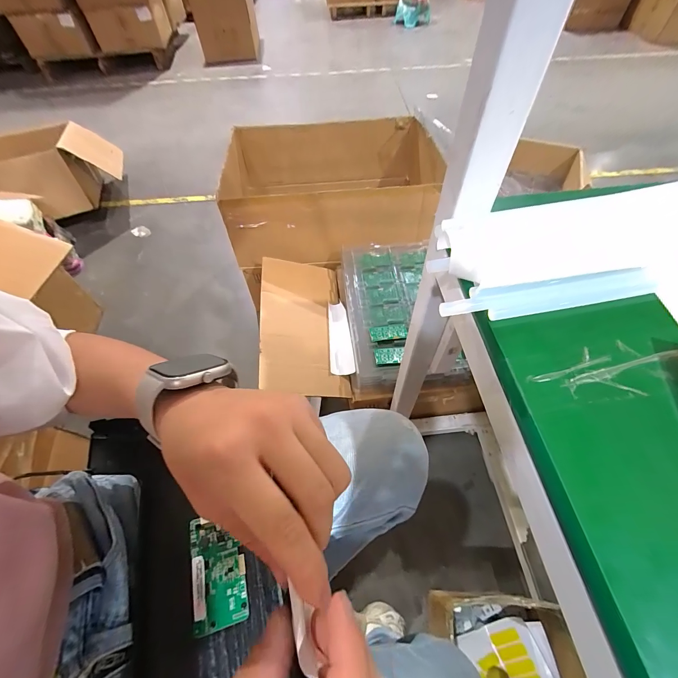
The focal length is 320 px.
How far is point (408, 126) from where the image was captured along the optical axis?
116.4 cm

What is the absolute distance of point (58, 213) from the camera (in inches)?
58.59

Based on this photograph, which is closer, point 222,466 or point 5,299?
point 222,466

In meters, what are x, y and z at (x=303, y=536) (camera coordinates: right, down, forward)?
(-0.015, 0.085, 0.137)

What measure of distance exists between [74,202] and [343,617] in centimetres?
212.8

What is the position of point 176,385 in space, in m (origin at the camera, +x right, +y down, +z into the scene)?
(-0.100, 0.029, 0.196)

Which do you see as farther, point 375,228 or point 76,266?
point 76,266

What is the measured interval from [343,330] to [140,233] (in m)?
1.34

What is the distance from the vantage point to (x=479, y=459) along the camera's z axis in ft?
2.99

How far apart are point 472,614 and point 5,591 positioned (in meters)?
0.87

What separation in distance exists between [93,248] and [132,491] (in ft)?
5.53

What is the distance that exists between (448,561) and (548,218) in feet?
2.82

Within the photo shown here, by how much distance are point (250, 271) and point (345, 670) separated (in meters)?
1.09

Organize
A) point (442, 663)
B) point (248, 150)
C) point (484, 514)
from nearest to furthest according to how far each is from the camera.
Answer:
point (442, 663)
point (484, 514)
point (248, 150)

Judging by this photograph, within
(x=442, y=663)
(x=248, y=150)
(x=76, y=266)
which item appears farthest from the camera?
(x=76, y=266)

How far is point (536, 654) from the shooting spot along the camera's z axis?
2.140 ft

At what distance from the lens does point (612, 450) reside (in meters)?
0.20

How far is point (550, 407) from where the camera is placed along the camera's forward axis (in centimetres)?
21.2

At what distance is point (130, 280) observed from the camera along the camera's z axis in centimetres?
149.3

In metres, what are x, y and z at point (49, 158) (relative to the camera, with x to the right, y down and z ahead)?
(-1.354, -0.842, 1.479)

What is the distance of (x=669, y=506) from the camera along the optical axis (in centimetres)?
18.1

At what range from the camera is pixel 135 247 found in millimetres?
1592

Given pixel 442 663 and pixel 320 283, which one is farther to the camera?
pixel 320 283
